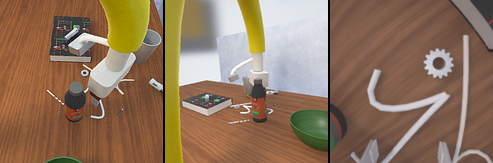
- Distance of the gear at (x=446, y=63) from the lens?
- Roughly 126 mm
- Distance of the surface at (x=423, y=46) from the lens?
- Roughly 134 mm
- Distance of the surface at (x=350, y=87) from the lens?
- Roughly 144 mm
